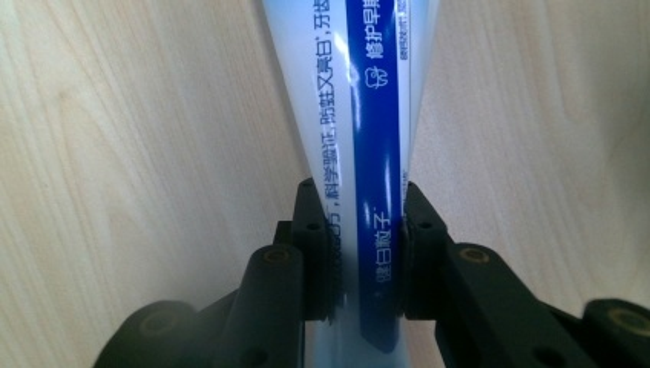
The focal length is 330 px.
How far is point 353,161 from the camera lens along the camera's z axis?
78 millimetres

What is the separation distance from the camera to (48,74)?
0.111 m

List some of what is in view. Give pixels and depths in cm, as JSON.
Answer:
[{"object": "toothpaste tube", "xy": [361, 115], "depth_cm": 7.6}]

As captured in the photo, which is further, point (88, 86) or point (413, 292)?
point (88, 86)

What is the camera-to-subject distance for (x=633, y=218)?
0.118 m

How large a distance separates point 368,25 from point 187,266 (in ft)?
0.330

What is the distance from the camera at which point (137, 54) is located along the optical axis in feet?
0.361

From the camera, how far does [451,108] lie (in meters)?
0.113

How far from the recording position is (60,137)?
0.114 m

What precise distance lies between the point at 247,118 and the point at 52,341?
0.373 ft

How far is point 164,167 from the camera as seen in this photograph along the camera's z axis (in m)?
0.116

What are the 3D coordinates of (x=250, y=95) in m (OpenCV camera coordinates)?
(-0.025, -0.029, 0.112)

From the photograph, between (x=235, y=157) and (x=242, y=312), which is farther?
(x=235, y=157)

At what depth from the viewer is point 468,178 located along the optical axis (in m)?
0.116

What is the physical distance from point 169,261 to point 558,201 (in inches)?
5.57

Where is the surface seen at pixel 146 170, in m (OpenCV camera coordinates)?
(-0.062, -0.004, 0.116)

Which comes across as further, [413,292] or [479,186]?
[479,186]
